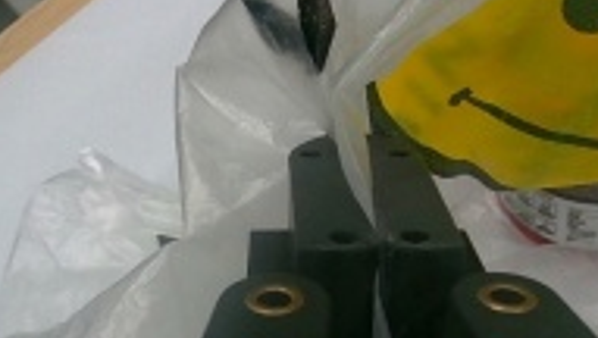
[request] Depth to the red-and-white label at pixel (596, 214), please.
[reply] 187 mm.
[request] Between the point at (161, 173) and the point at (111, 214), how far is it?
[reply] 28 mm.
[request] Which is farther away in this picture, the point at (496, 148) or the point at (57, 170)?
[reply] The point at (57, 170).
[request] How far off is the red-and-white label at pixel (596, 214) from the point at (57, 170)?
[reply] 227 mm.
[request] Give me the depth of the point at (108, 145).
[reply] 308 mm.
